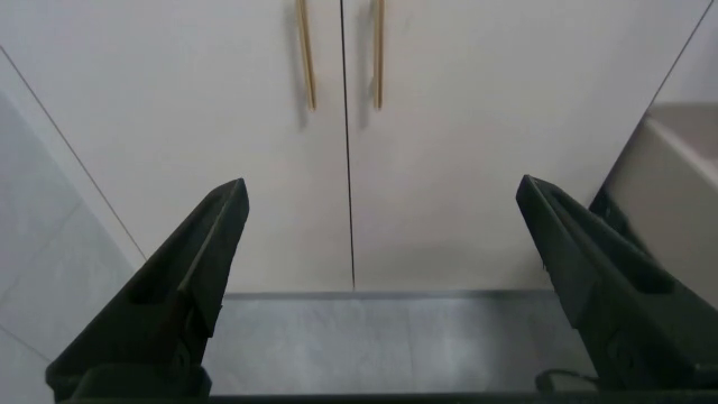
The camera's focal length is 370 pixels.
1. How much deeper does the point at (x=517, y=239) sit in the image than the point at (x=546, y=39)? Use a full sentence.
Along the depth axis, the point at (x=517, y=239) lies beyond the point at (x=546, y=39) by 253 mm.
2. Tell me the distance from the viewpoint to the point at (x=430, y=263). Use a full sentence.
Relative to the camera, the point at (x=430, y=263) sits at a depth of 718 mm.
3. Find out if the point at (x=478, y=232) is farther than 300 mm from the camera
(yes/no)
yes
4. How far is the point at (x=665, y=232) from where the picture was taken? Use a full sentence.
The depth of the point at (x=665, y=232) is 478 mm.
